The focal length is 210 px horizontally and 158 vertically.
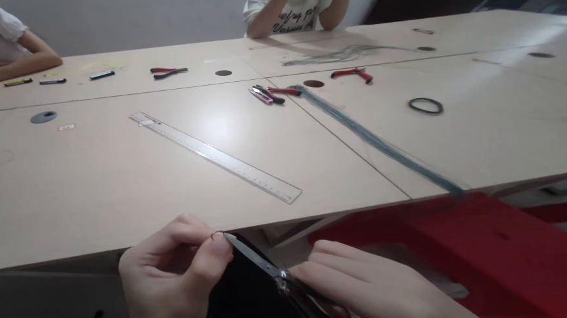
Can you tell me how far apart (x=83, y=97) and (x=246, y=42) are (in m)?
0.740

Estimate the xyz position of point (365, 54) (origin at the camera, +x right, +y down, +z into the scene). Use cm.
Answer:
(24.9, -46.3, 83.1)

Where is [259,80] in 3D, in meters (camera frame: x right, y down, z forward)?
(-0.064, -0.298, 0.603)

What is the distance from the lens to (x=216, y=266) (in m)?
0.107

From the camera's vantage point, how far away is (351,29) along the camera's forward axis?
107.6 cm

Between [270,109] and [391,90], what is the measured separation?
1.035ft

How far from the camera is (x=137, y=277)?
10.4 cm

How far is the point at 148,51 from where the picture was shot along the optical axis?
709mm

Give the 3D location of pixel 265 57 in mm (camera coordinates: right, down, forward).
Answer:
(-61, -471, 742)

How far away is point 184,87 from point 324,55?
521 mm

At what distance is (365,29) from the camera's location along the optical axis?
1075 millimetres

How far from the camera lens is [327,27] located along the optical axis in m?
1.051

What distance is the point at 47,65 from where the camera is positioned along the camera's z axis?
0.484m

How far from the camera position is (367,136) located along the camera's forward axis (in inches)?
18.71

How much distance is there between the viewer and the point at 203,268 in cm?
10.3
